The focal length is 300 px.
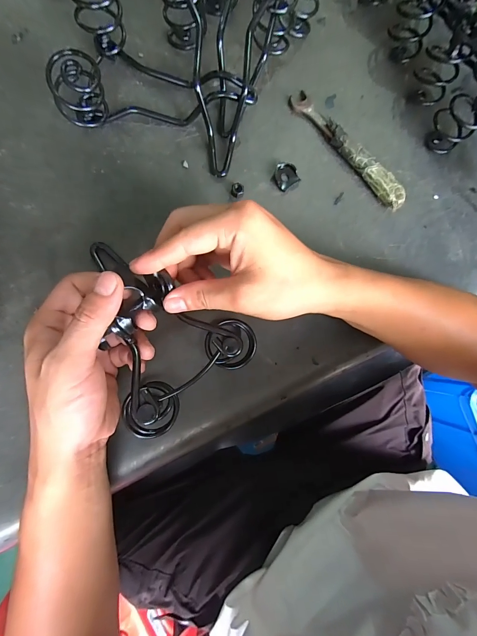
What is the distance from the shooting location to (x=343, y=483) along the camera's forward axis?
0.404 metres

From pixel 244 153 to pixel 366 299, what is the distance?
0.212 meters

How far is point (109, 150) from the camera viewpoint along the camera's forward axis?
1.008 feet

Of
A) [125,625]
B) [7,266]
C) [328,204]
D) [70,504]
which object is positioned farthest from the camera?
[125,625]

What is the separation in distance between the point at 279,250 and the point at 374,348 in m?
0.187

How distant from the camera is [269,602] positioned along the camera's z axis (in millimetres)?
373

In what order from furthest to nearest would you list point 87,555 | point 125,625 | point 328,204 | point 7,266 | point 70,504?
1. point 125,625
2. point 328,204
3. point 7,266
4. point 87,555
5. point 70,504

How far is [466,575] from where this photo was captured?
0.262m

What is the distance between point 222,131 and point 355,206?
16.7cm

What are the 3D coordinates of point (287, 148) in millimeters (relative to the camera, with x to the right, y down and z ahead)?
(54, -188, 331)

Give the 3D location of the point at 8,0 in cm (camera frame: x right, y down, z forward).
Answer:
(-23.9, -33.0, 31.0)

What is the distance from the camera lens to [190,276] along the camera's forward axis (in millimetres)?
246

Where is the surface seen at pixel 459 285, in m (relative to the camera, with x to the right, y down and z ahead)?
(0.245, -0.037, 0.332)

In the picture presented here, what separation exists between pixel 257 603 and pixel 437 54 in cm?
67.1

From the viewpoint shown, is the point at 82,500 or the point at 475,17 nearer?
the point at 82,500

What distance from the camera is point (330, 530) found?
0.382 meters

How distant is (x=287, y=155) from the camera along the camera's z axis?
330 mm

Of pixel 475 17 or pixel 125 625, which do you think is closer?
pixel 475 17

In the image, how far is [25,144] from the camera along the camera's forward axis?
0.975ft

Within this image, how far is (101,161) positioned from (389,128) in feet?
1.067

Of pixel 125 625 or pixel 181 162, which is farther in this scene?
pixel 125 625

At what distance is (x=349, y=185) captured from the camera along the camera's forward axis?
334 mm

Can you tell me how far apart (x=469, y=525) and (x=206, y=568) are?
0.306m
